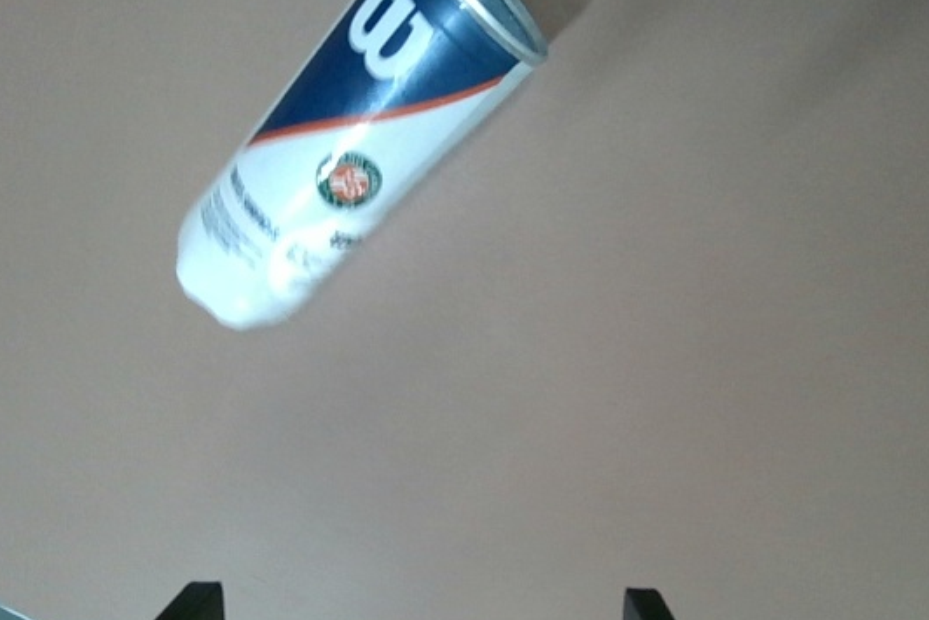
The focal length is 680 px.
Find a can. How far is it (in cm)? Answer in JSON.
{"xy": [437, 41], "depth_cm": 25.9}
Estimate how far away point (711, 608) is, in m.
0.522
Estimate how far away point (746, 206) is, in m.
0.344
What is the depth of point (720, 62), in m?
0.309
